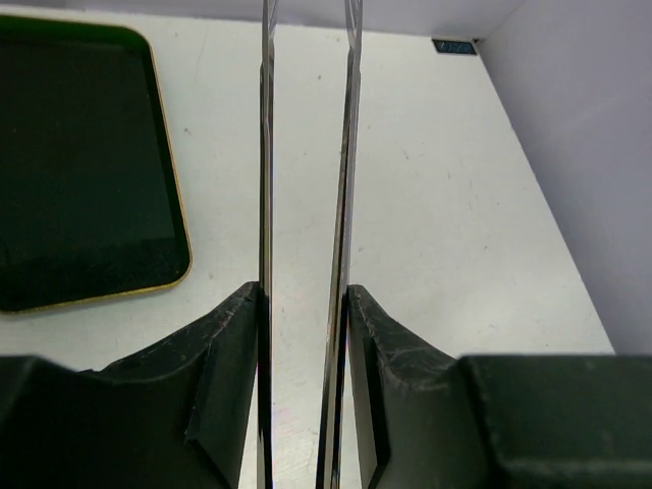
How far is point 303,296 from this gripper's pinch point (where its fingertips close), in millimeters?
324

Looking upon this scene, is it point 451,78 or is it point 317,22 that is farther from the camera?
point 451,78

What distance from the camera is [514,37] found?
749 mm

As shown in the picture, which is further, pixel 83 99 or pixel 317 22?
pixel 317 22

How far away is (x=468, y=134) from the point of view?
68.0cm

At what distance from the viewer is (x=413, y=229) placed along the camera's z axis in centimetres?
56.8

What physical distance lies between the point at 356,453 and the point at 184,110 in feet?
1.459

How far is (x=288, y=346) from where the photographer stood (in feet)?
1.465

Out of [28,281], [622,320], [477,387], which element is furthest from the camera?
[622,320]

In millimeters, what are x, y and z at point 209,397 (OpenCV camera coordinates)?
(-22, 30, 80)

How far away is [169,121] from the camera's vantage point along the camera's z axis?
18.46 inches

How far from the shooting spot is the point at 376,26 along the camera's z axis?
0.658m

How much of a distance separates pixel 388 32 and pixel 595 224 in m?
0.488

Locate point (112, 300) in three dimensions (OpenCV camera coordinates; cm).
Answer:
(-20.2, 5.1, 39.0)

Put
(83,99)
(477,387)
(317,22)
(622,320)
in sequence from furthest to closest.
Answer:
(622,320), (317,22), (83,99), (477,387)

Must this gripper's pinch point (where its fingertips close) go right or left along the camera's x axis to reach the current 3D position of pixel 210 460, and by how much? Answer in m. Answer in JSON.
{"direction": "left", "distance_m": 0.017}

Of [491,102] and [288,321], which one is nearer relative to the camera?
[288,321]

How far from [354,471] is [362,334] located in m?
0.402

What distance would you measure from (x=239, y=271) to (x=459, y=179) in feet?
1.280

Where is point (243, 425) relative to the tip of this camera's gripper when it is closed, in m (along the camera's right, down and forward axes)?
(-0.016, 0.035, -0.034)

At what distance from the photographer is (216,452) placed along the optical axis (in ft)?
0.280

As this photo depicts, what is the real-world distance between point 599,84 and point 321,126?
0.471 meters

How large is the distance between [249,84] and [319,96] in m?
0.103

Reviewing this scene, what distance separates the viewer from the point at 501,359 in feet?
0.111

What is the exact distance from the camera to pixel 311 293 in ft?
1.564

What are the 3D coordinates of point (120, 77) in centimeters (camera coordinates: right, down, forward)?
(-22.8, -19.6, 45.6)

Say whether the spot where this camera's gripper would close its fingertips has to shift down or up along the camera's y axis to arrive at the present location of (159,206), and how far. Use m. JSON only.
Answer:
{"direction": "up", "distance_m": 0.062}
